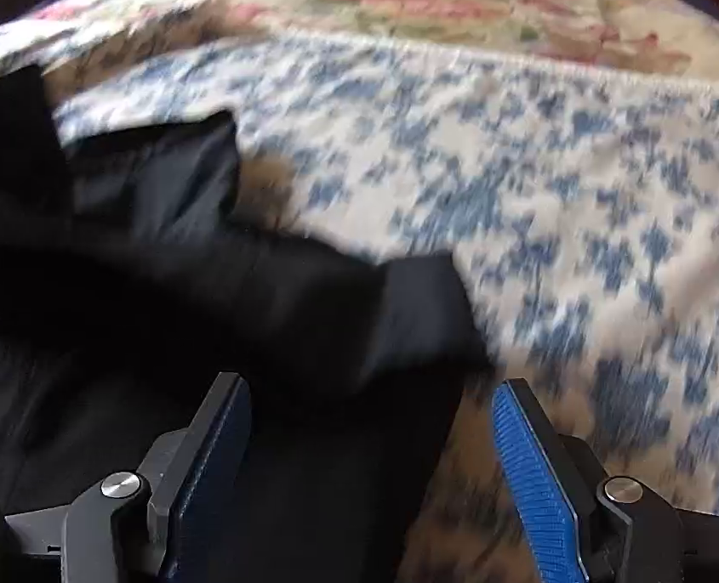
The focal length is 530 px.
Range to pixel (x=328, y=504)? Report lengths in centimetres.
Approximately 18.5 centimetres.

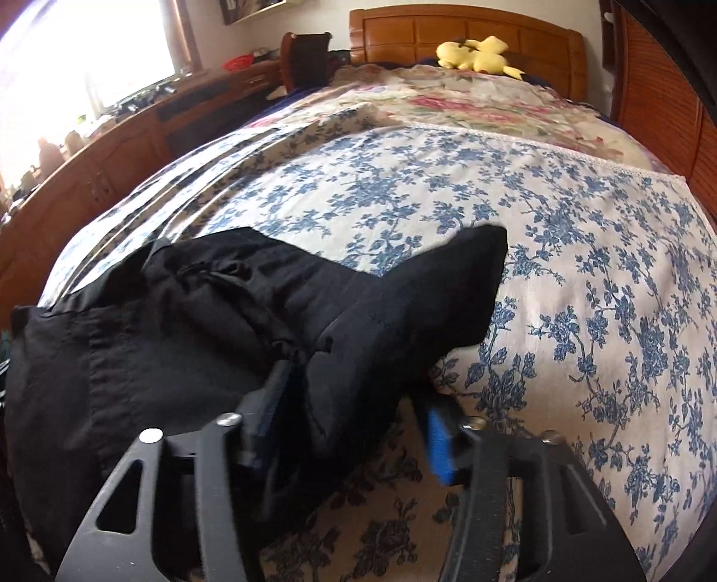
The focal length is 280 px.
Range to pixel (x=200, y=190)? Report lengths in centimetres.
Approximately 38.5 centimetres.

